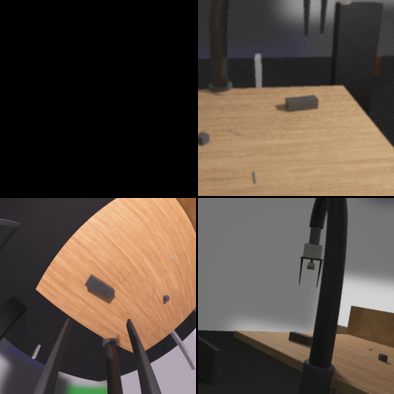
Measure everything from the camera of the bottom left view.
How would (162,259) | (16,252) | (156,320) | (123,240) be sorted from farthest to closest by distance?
(16,252)
(156,320)
(162,259)
(123,240)

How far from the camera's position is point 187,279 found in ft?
1.145

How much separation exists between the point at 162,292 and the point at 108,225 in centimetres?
38.3

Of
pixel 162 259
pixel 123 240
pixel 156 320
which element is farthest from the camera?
pixel 156 320

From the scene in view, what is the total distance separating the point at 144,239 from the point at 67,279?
1.122ft

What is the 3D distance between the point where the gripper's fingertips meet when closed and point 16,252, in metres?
1.838

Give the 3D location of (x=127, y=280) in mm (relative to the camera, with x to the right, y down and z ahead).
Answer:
(119, -60, 355)

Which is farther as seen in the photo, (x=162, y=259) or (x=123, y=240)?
(x=162, y=259)

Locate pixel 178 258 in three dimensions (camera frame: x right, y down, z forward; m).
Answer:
(0.390, -0.179, 0.304)

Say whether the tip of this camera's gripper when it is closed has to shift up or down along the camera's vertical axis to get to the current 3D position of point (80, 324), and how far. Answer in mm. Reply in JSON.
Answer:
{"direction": "down", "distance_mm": 498}

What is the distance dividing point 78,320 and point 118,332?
0.227 m

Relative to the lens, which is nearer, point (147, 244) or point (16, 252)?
point (147, 244)

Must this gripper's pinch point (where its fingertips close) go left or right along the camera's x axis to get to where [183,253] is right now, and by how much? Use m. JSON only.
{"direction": "right", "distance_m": 0.431}

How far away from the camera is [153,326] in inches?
18.91

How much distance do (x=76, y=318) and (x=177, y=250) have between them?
23.55 inches

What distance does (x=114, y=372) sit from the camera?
308 mm

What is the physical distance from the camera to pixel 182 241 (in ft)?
0.856

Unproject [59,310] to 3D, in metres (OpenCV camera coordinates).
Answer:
(-0.668, 0.247, 1.513)

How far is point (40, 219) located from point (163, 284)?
1.660 m

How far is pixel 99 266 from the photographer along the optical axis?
329 millimetres

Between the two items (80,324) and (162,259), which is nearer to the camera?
(162,259)

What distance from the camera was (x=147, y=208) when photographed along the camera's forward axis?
0.213 meters

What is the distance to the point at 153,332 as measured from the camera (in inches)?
20.02

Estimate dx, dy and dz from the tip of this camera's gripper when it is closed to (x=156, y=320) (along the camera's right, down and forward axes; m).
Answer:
(0.347, 0.111, 0.341)

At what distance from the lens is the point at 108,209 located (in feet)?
0.755

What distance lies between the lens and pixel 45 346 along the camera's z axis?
2.080 m

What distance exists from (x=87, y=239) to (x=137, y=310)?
0.379m
